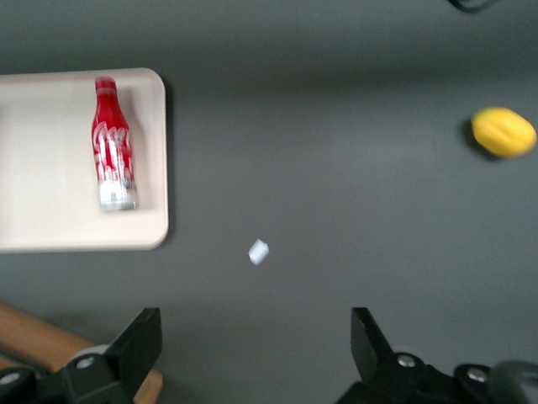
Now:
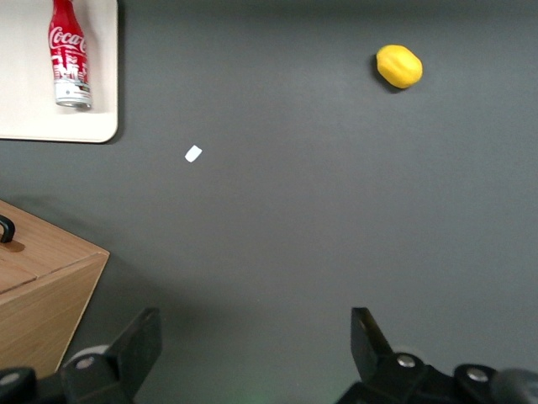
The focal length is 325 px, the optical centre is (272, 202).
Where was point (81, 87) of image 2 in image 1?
[127, 186]
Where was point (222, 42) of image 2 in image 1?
[284, 121]
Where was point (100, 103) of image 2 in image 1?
[147, 199]
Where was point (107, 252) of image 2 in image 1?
[160, 376]
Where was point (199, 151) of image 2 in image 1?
[264, 245]
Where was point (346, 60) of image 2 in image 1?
[432, 128]
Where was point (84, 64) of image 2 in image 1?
[130, 159]
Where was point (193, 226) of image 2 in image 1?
[263, 340]
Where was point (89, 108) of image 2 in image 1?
[136, 207]
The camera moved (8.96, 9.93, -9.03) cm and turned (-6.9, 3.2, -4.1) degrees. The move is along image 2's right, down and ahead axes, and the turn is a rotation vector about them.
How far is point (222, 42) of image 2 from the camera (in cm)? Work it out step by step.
Match in image 1: (284, 121)
Lens distortion: small
Without the rotation = (284, 121) rotated by (6.9, -3.2, 4.1) degrees = (273, 79)
Shift in x = 273 - 222 = 51 px
Pixels from centre = 273 - 272 = 1 px
Depth = (focal length · move right - pixels from centre · move ahead) / shift = (325 · 8.96 - 1 · (-9.03)) / 51 = (2912 - (-9.03)) / 51 = 2921.03 / 51 = 57.3 cm
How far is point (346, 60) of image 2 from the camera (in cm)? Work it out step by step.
Match in image 1: (432, 128)
Lens distortion: small
Without the rotation = (432, 128) rotated by (6.9, -3.2, 4.1) degrees = (421, 99)
Shift in x = 421 - 346 = 75 px
Pixels from centre = 421 - 272 = 149 px
Depth = (focal length · move right - pixels from centre · move ahead) / shift = (325 · 8.96 - 149 · (-9.03)) / 75 = (2912 - (-1345.47)) / 75 = 4257.47 / 75 = 56.8 cm
